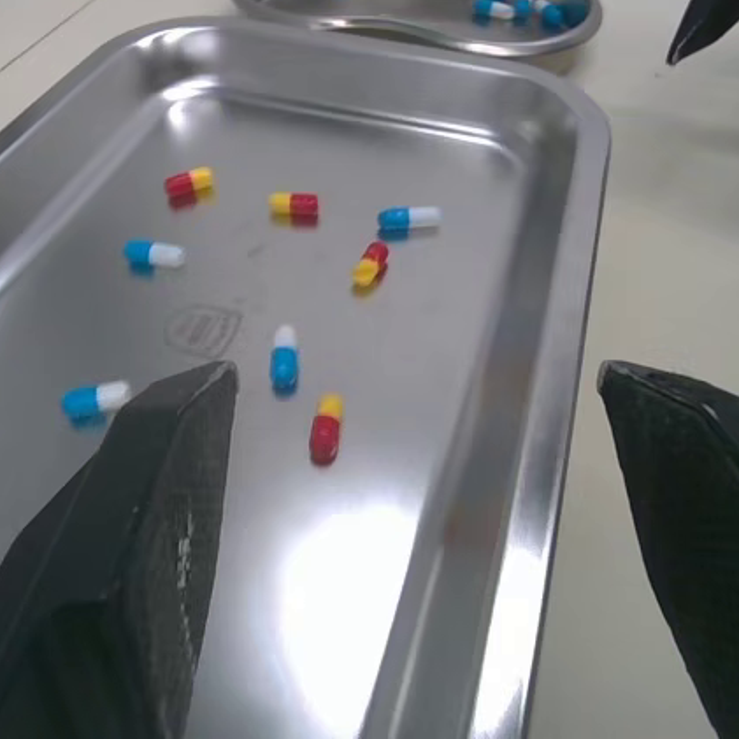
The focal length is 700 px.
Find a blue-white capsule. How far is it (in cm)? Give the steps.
Location: (92, 401)
Edges: (62, 408), (130, 391)
Size in pixels = √((130 − 62)² + (408 − 391)²) = 70 px
Actual size ≈ 1.9 cm
Distance from the camera = focal length × actual size ÷ size in pixels = 700 × 1.9 ÷ 70 = 19.0 cm
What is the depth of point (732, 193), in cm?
26.2
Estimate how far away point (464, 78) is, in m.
0.284
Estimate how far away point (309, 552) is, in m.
0.171
